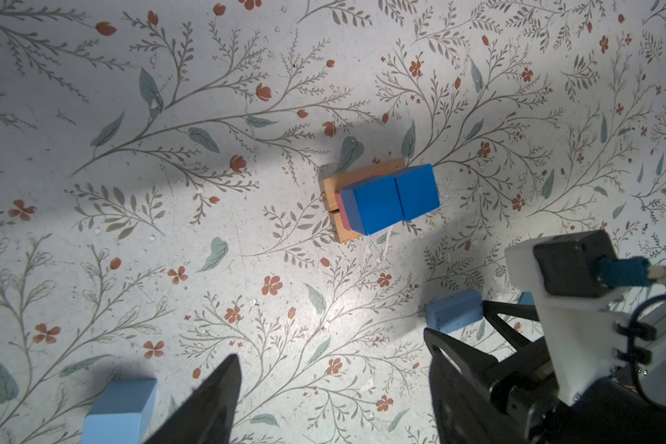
Question: Could you tell me how far to the left or right the tower near 383,201 is from the fingers, in inches? Answer in JSON. Count right as positive.
Answer: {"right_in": 1.3}

Question: what's the forward distance to the tower near 383,201 from the fingertips along the approach axis
Measure in inches. Answer in JSON.
Answer: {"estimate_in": 3.6}

Question: how about the tower near 383,201, up or down from the gripper axis in the gripper cam? Answer in JSON.
Answer: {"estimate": "up"}

